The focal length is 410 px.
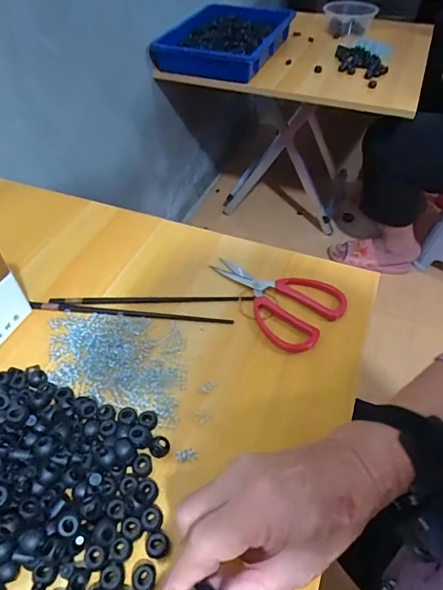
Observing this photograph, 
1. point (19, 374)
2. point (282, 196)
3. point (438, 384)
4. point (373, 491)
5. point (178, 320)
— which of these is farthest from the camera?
point (282, 196)

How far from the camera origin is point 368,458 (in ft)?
0.895

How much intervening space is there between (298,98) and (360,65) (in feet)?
0.566

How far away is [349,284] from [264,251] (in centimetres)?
11.6

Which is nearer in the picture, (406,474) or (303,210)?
(406,474)

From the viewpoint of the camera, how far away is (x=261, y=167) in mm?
1329

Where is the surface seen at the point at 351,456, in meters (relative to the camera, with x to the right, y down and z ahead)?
(0.088, 0.110, 0.277)

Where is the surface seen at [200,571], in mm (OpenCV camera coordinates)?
(-12, 162, 239)

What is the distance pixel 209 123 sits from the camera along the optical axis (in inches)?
56.48

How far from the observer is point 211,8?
1051 mm

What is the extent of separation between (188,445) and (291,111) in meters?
1.150

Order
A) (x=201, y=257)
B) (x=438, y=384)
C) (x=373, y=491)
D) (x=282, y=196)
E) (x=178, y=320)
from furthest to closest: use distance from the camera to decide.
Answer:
(x=282, y=196) > (x=201, y=257) > (x=178, y=320) > (x=438, y=384) > (x=373, y=491)

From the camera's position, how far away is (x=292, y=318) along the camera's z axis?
44.9cm

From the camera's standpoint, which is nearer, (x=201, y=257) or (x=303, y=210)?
(x=201, y=257)

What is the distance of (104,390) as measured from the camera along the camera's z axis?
39.4 centimetres

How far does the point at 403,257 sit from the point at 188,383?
1000 mm

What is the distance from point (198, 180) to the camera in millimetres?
1391

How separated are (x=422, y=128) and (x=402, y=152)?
0.082m

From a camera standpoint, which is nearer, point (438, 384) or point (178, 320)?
point (438, 384)

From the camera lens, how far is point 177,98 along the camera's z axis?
1.299m

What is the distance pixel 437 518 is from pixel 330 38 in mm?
1208

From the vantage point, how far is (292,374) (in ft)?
1.349

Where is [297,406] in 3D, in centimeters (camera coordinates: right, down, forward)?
(7.2, 10.6, 38.7)
